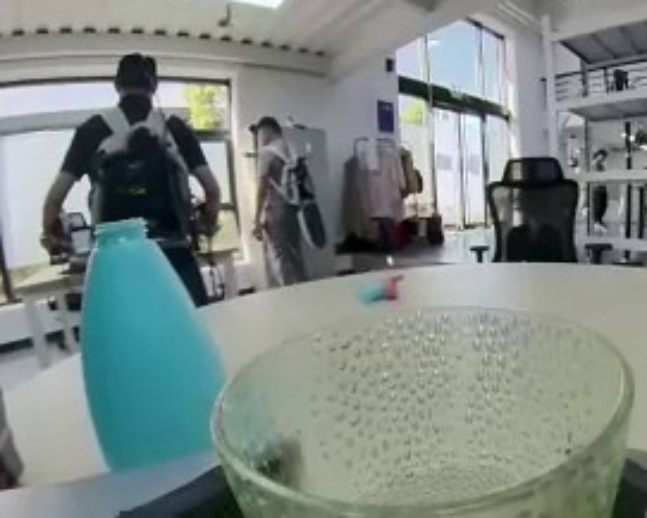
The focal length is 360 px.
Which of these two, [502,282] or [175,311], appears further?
[502,282]

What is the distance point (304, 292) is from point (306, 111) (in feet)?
14.457

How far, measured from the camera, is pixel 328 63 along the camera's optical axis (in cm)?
449.9

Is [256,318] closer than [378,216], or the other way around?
[256,318]

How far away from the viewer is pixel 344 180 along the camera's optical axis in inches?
195.40

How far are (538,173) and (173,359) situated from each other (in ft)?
6.518

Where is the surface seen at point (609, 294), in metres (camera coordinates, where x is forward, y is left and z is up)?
(0.391, -0.391, -0.049)

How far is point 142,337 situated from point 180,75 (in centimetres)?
465.0

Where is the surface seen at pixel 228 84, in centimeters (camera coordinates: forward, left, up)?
(431.8, 123.5, 210.1)

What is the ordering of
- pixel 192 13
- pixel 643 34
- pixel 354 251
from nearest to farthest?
pixel 643 34, pixel 192 13, pixel 354 251

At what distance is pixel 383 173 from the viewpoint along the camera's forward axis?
4895 mm

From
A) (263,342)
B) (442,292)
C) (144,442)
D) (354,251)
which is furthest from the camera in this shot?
(354,251)

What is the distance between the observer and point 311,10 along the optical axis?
3368 millimetres

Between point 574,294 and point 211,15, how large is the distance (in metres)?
4.128

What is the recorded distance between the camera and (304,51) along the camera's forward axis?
432.6cm

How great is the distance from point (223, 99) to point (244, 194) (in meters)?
1.199

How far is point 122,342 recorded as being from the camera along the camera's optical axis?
0.170 m

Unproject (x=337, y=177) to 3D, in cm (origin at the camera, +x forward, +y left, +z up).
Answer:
(490.4, -17.3, 110.4)

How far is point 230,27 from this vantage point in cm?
362.7

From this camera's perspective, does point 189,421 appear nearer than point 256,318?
Yes

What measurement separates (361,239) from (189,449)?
4726 mm

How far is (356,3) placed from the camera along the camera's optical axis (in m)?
3.225

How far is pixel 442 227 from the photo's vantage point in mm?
5776
